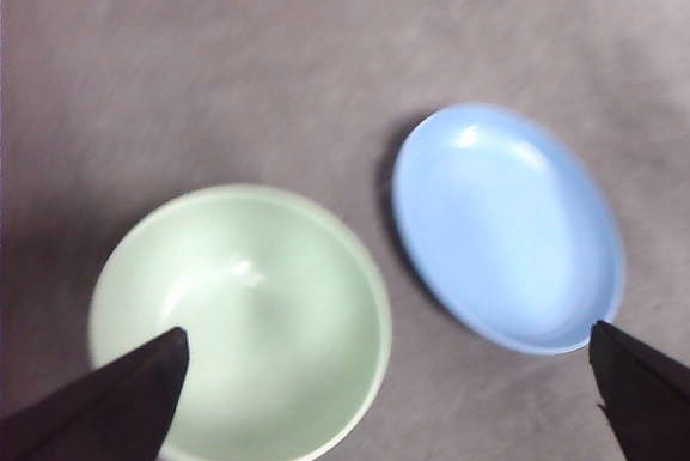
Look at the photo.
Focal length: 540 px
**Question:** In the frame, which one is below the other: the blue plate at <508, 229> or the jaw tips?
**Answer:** In the frame, the jaw tips are below the blue plate at <508, 229>.

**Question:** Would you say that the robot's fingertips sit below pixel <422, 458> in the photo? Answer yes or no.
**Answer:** No.

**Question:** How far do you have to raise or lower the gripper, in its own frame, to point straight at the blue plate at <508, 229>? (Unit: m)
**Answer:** Go 0.092 m down.

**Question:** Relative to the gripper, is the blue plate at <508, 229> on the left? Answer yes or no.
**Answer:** No

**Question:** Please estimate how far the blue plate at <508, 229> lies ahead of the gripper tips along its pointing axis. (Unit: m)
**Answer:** Still 0.286 m.

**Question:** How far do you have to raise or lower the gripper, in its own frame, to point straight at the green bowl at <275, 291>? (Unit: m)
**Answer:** Shift 0.089 m down.

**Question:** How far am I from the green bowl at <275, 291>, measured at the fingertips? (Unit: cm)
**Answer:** Estimated at 21.5 cm.

